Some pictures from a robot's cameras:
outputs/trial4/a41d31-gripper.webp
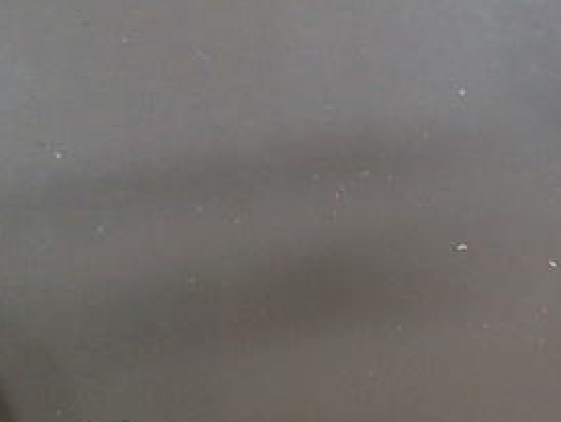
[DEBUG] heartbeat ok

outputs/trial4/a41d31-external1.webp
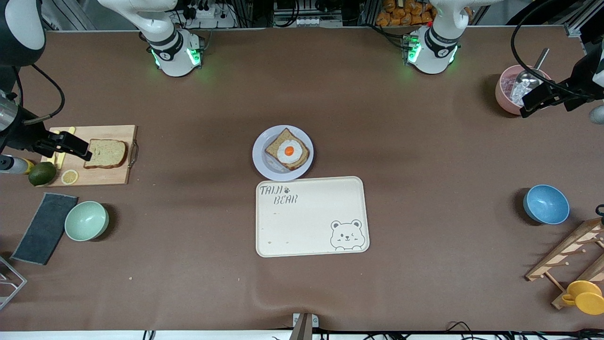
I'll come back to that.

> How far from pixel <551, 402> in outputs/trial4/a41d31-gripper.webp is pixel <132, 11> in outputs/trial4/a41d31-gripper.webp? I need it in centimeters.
40.4
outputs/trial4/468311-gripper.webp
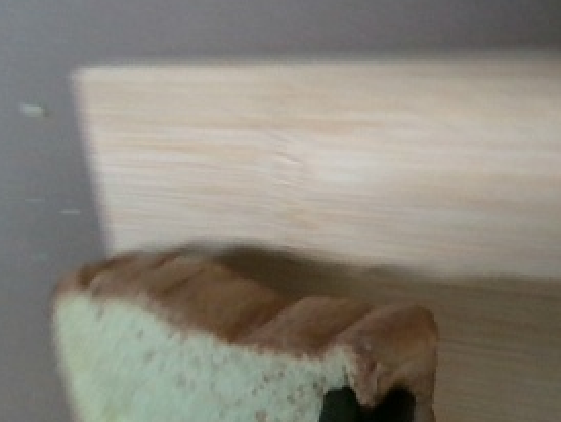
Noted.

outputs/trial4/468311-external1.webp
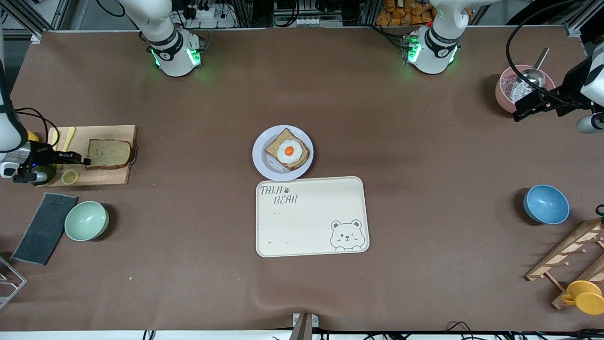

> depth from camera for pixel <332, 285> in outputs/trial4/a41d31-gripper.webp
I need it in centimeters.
57.1
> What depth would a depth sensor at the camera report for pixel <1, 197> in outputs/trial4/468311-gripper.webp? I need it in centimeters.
30.2
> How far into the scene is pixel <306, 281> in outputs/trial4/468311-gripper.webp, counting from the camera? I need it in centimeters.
22.0
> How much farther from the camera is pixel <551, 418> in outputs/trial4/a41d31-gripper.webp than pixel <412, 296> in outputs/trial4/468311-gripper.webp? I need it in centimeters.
35.5
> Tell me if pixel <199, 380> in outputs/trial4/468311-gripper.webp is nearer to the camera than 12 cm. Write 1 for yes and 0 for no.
0
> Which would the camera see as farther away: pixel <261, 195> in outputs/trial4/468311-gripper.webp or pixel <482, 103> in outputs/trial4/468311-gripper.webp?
pixel <261, 195> in outputs/trial4/468311-gripper.webp
